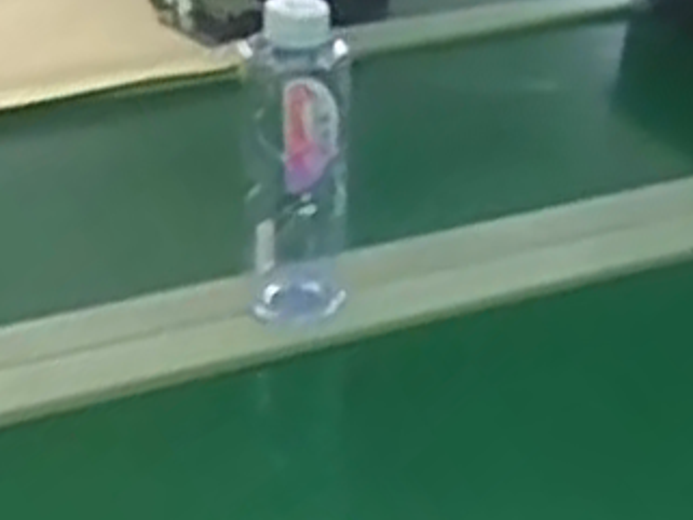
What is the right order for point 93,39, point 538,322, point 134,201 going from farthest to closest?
point 538,322, point 93,39, point 134,201

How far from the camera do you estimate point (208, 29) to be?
1.257 m

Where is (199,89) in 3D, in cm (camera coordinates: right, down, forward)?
(-10.3, -11.9, 103.2)

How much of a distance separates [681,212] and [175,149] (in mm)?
354

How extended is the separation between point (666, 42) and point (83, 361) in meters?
0.719

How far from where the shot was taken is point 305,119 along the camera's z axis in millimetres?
763

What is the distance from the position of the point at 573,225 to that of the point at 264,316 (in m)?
0.275

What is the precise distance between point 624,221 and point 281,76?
13.47 inches

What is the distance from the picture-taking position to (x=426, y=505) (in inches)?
61.25

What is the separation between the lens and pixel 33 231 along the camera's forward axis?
106.4cm

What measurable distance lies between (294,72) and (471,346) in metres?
0.753

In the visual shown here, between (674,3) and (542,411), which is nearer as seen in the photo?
(674,3)

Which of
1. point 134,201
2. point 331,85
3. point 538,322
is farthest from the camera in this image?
point 538,322

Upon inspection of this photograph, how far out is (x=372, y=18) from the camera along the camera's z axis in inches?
51.58

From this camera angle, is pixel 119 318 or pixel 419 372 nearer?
pixel 119 318

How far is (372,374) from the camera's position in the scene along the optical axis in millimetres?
1493

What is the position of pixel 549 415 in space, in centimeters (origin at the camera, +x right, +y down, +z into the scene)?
(20.5, 15.7, 149.4)

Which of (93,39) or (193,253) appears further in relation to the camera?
(93,39)

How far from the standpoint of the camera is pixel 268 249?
0.863m

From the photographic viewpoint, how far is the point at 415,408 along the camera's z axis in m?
1.518

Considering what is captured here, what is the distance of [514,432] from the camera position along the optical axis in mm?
1512

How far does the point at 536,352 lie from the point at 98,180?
1.869 ft

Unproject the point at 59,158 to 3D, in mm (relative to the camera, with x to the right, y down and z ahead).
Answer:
(-206, -73, 1050)
